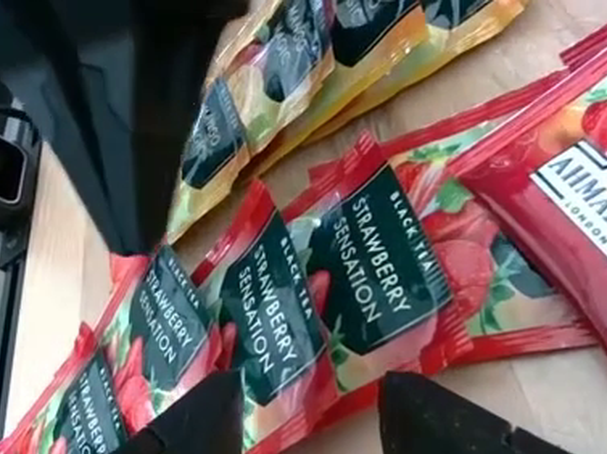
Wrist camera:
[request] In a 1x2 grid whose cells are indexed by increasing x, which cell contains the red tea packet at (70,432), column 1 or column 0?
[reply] column 0
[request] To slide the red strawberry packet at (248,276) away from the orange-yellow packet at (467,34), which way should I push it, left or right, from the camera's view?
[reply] left
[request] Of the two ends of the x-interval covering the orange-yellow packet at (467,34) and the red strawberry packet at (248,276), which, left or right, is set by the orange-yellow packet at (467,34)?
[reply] right
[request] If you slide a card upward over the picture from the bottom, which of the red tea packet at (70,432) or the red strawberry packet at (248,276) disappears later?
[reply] the red strawberry packet
